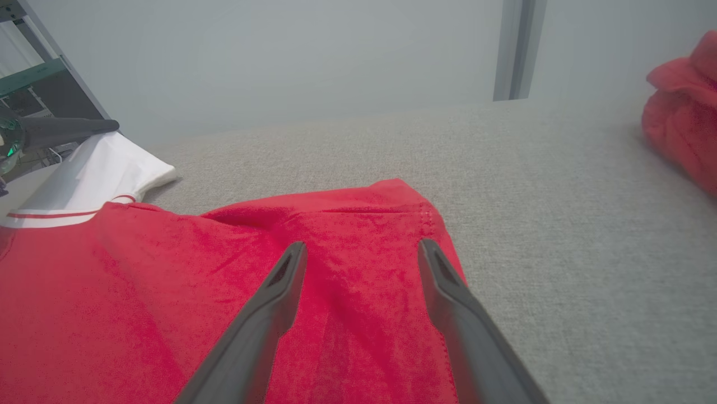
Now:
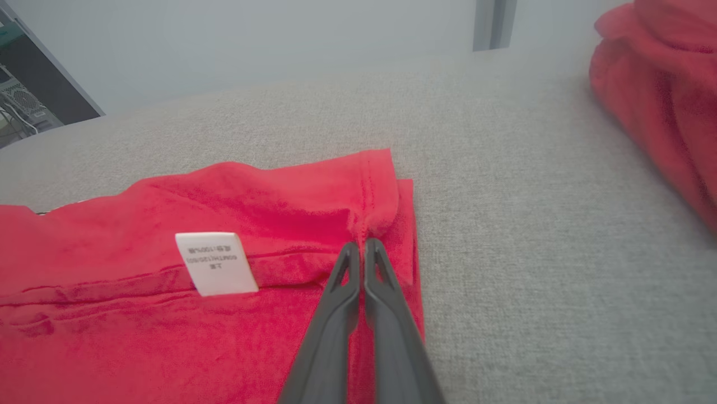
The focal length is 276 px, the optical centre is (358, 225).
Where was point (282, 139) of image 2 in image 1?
[331, 176]
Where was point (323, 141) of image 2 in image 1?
[375, 179]
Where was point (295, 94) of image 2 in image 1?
[337, 134]
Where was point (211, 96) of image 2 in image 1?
[249, 133]
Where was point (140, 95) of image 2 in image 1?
[168, 130]
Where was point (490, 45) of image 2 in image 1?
[510, 96]
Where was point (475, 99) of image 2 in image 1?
[526, 143]
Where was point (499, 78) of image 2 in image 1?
[546, 125]
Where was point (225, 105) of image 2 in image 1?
[265, 142]
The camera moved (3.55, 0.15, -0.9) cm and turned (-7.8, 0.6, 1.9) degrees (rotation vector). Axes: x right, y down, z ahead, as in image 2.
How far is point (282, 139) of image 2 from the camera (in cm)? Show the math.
In image 1: (331, 176)
Lens distortion: small
Corrected for the turn = (331, 176) rotated by (7.8, -0.6, -1.9) degrees = (325, 137)
Shift in x = 325 - 282 = 43 px
Pixels from centre = 325 - 358 = -33 px
Depth = (focal length * move right - pixels from centre * move ahead) / shift = (276 * 3.55 - (-33) * (-0.9)) / 43 = (979.8 - 29.7) / 43 = 950.1 / 43 = 22.1 cm
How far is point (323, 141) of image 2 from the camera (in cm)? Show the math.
In image 1: (375, 179)
Lens distortion: small
Corrected for the turn = (375, 179) rotated by (7.8, -0.6, -1.9) degrees = (370, 139)
Shift in x = 370 - 323 = 47 px
Pixels from centre = 370 - 358 = 12 px
Depth = (focal length * move right - pixels from centre * move ahead) / shift = (276 * 3.55 - 12 * (-0.9)) / 47 = (979.8 - (-10.8)) / 47 = 990.6 / 47 = 21.1 cm
